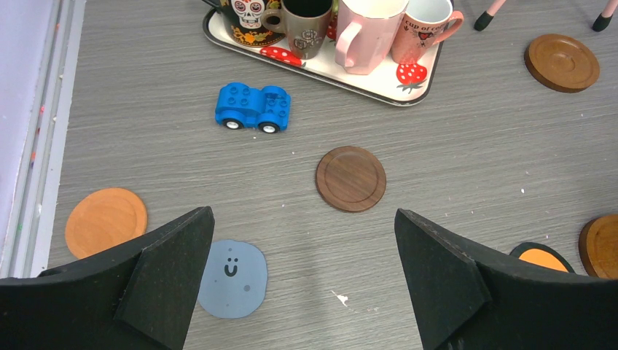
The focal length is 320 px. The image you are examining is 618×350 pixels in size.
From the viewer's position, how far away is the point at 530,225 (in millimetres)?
392

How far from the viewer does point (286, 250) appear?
14.42 inches

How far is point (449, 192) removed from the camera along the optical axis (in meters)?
0.40

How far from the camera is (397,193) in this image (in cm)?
40.0

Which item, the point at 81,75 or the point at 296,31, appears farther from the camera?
the point at 81,75

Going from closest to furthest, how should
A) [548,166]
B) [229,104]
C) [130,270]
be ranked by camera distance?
[130,270], [229,104], [548,166]

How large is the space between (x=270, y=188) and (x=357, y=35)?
0.710 ft

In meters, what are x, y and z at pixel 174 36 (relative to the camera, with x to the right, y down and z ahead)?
(-0.206, -0.213, 0.479)

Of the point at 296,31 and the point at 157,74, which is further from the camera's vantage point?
the point at 157,74

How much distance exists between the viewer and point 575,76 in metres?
0.48

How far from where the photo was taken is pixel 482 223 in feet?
1.28

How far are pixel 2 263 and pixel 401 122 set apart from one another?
53.0cm

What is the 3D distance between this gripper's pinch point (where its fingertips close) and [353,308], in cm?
24.1

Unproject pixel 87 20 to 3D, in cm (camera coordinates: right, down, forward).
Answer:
(-34.5, -24.1, 48.3)

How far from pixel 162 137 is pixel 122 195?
0.292 ft

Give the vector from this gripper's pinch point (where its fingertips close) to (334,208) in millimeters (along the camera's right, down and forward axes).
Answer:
(35, 21, 239)

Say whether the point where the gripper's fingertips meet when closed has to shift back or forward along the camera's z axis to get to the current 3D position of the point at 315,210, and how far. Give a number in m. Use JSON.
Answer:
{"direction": "forward", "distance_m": 0.237}

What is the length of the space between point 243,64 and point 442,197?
33.7 cm

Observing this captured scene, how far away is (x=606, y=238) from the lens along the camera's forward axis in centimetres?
38.2

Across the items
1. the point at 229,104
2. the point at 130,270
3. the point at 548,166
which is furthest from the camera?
the point at 548,166

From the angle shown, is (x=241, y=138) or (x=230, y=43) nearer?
(x=241, y=138)

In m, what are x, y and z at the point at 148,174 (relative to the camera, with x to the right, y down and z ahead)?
(-0.202, -0.001, 0.394)

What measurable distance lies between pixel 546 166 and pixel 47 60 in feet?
2.46

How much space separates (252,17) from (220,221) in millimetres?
274

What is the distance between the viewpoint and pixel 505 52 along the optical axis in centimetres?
50.1

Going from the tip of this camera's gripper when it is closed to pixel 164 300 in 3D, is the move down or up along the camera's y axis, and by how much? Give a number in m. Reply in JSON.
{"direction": "down", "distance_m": 0.021}

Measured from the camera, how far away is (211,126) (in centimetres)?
42.4
